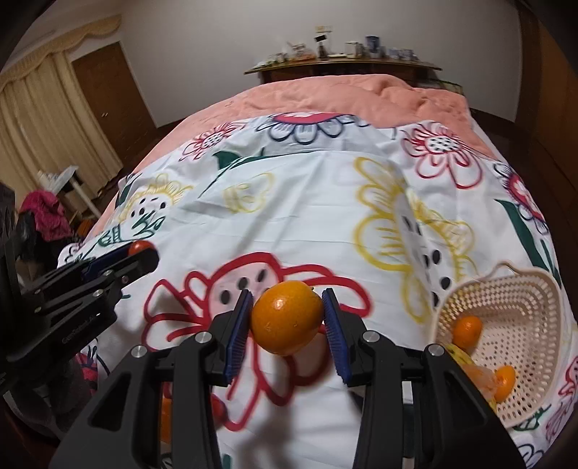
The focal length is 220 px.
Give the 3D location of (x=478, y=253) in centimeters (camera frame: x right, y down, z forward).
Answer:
(26.1, 2.0, 22.0)

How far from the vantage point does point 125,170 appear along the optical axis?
101.46 inches

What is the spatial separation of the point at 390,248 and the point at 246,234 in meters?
0.14

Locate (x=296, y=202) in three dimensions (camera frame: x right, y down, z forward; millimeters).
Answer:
(10, -36, 223)

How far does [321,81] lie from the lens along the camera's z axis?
0.69 m

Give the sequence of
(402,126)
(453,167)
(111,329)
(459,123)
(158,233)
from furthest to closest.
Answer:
1. (459,123)
2. (402,126)
3. (453,167)
4. (158,233)
5. (111,329)

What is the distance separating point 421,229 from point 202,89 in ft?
10.99

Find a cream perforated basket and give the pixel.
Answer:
(520, 299)

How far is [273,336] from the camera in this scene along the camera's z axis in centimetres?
10.1

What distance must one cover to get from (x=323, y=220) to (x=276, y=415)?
0.16 m

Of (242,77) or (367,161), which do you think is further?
(242,77)

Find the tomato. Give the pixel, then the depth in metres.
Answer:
(141, 246), 0.151 metres

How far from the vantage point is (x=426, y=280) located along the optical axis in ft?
0.64

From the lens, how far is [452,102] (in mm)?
711

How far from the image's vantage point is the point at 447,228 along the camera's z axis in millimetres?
245

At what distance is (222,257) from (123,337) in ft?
0.44

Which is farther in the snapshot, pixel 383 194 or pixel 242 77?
pixel 242 77

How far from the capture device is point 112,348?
0.14 m

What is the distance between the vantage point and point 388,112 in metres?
0.48
